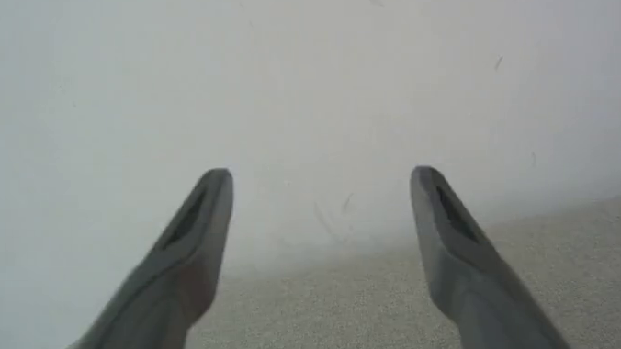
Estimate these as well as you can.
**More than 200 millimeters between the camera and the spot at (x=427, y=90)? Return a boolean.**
True

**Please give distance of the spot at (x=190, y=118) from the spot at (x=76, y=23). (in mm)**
Approx. 143 millimeters

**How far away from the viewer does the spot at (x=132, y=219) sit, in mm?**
Approx. 556 millimeters

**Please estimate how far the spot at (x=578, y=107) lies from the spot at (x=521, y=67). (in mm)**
Approx. 86 millimeters

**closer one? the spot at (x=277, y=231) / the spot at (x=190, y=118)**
The spot at (x=190, y=118)

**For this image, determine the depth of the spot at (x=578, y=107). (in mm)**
Approx. 472 millimeters

